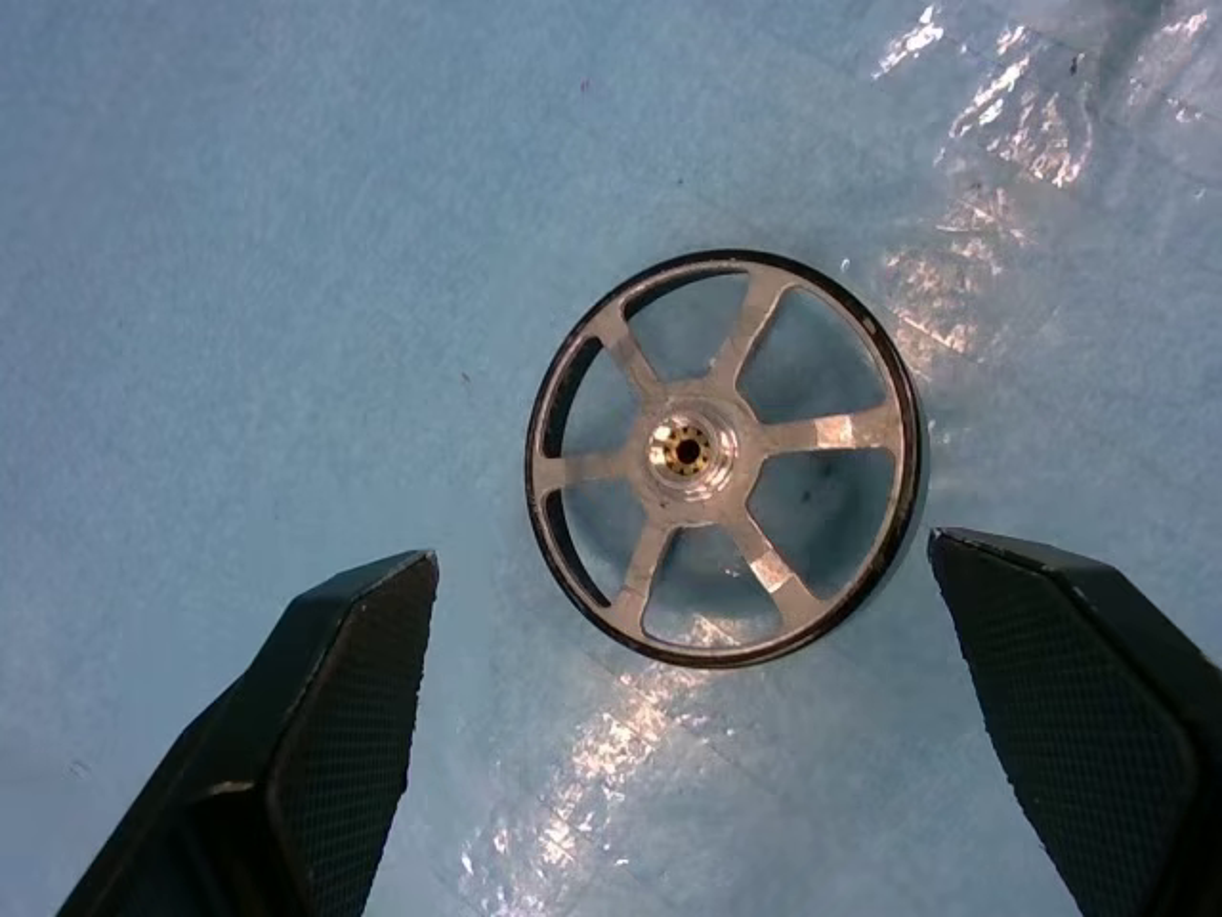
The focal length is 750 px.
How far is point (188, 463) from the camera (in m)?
0.205
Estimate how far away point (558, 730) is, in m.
0.179
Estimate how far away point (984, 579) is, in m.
0.090
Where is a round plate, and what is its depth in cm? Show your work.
Position in the image: (697, 447)
Endpoints: (723, 251), (723, 665)
Span in pixels = 665 - 251 = 414 px
True span ≈ 8.9 cm
Depth = focal length · true span / span in pixels = 750 · 8.9 / 414 = 16.1 cm
